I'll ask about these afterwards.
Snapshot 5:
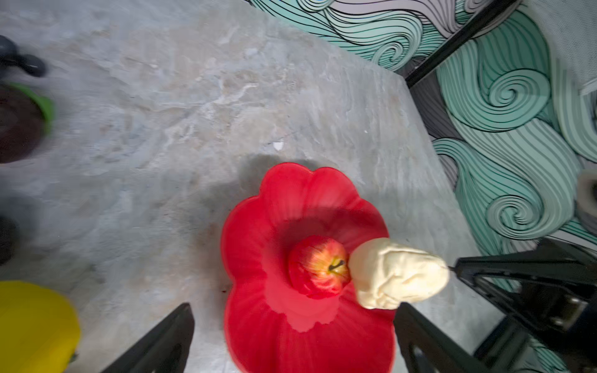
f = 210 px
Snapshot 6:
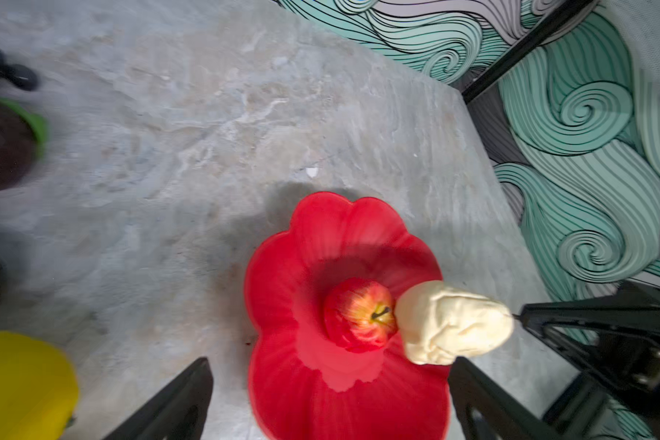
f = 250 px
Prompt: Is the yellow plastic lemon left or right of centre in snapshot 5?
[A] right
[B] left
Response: B

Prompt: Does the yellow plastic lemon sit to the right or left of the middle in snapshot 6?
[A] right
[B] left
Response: B

